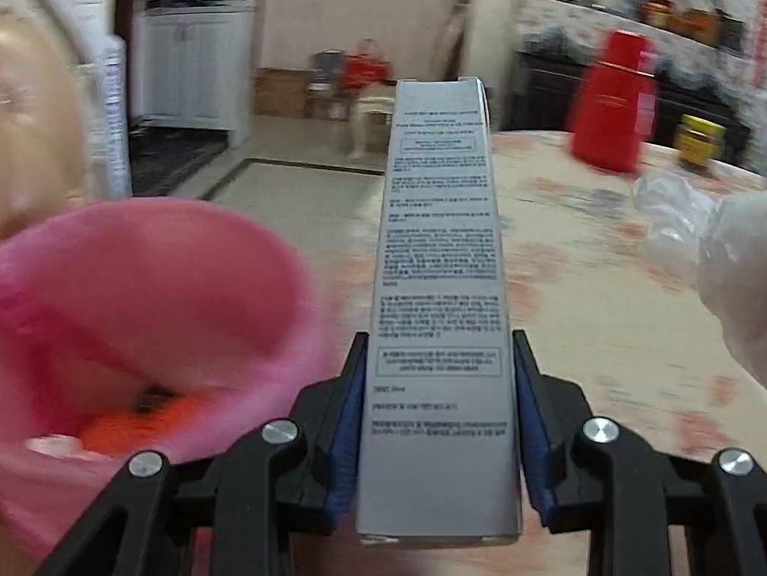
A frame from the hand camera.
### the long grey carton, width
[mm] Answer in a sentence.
Edge to edge, the long grey carton spans 34 mm.

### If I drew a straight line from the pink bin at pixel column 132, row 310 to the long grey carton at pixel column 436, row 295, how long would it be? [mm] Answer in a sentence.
The estimated distance from the long grey carton to the pink bin is 319 mm.

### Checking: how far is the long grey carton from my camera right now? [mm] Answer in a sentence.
The long grey carton is at a depth of 117 mm.

